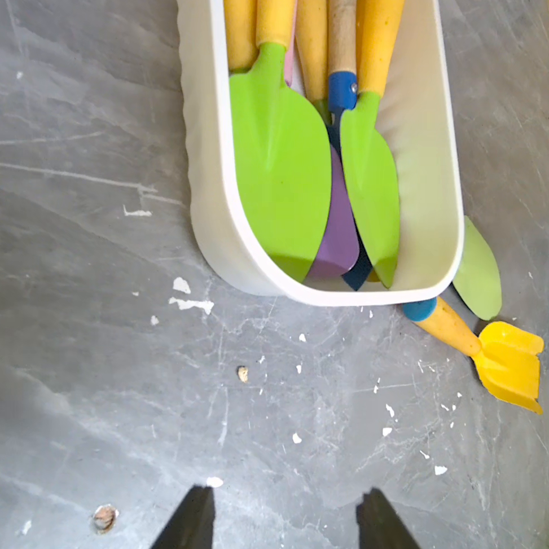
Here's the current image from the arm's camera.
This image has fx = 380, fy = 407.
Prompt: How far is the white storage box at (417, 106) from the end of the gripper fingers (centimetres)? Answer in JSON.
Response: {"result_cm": 25}

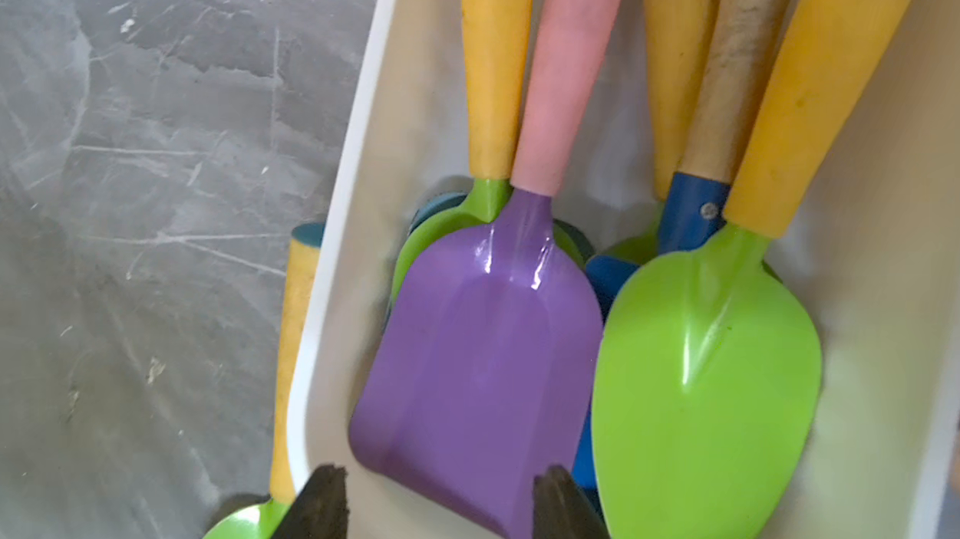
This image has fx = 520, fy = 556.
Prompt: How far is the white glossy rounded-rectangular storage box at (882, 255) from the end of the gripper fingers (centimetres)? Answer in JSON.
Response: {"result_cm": 14}

